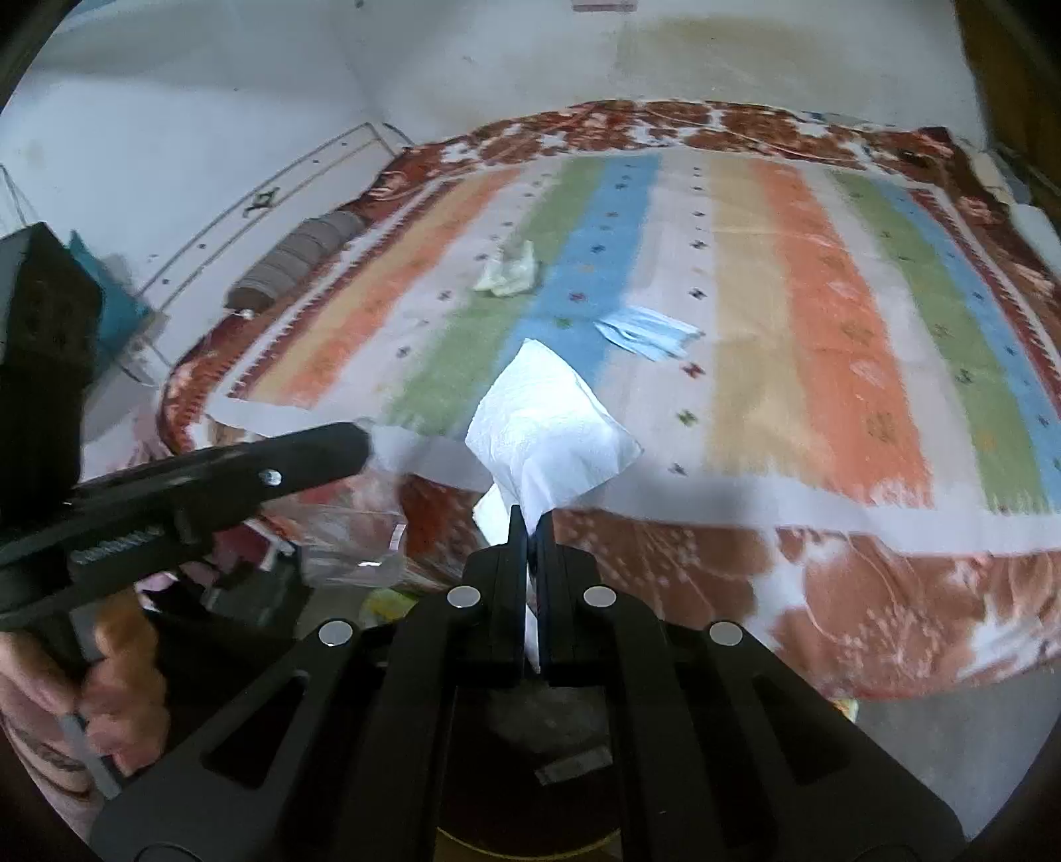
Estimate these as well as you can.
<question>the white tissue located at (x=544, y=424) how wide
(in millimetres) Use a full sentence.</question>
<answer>The span of the white tissue located at (x=544, y=424) from edge to edge is 41 millimetres.</answer>
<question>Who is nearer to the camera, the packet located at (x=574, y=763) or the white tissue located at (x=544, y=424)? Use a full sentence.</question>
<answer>Of the two, the packet located at (x=574, y=763) and the white tissue located at (x=544, y=424), the one nearest the camera is the white tissue.</answer>
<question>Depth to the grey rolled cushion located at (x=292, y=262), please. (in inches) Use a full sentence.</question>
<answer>Measured from the camera, the grey rolled cushion located at (x=292, y=262) is 32.2 inches away.</answer>
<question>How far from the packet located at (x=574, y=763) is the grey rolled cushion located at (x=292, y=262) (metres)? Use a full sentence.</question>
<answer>The real-world distance between the grey rolled cushion located at (x=292, y=262) and the packet located at (x=574, y=763) is approximately 1.096 metres.</answer>
